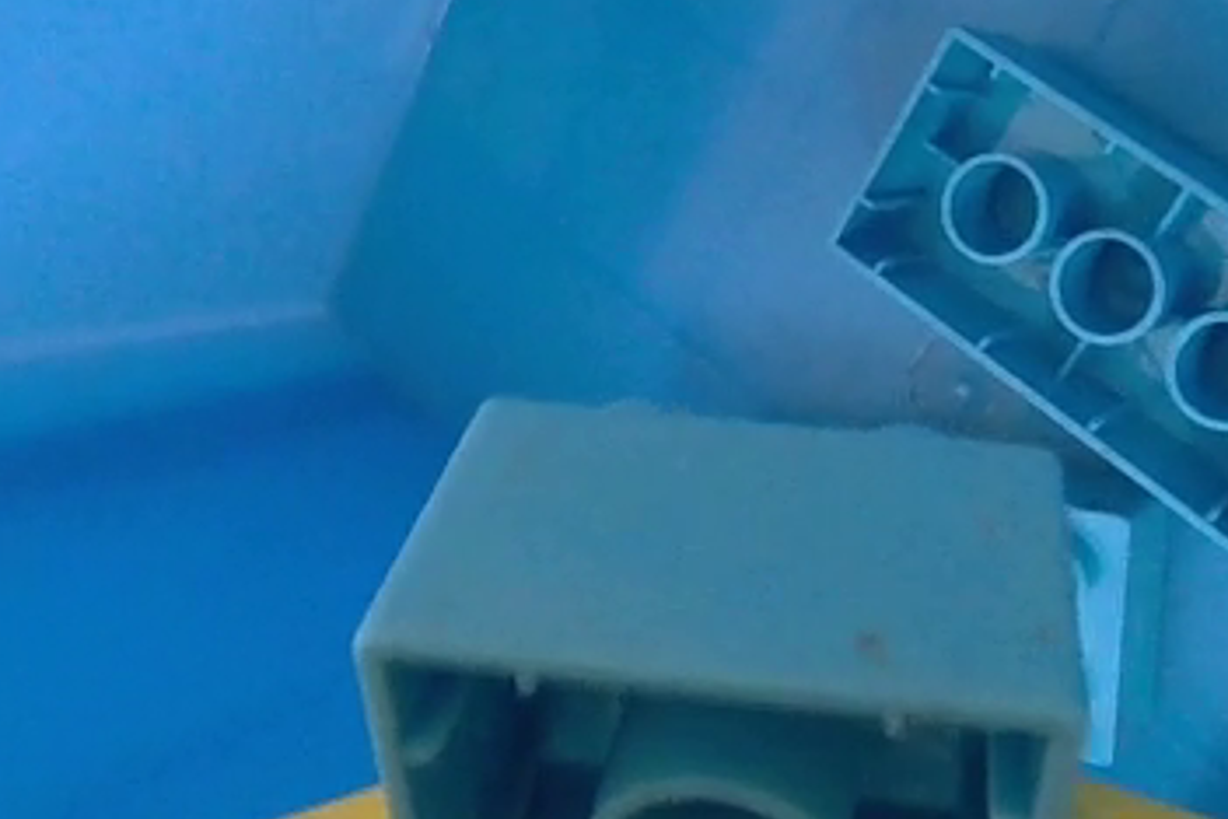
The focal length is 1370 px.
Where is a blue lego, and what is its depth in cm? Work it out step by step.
Location: (722, 694)
Opposite edges: (390, 789), (1068, 789)
Span in the image = 1068 − 390 = 678 px
Actual span ≈ 3.3 cm
Distance from the camera = focal length × actual span / span in the image = 1370 × 3.3 / 678 = 6.7 cm
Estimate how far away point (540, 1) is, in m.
0.220
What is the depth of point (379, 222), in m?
0.242
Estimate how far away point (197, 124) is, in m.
0.206
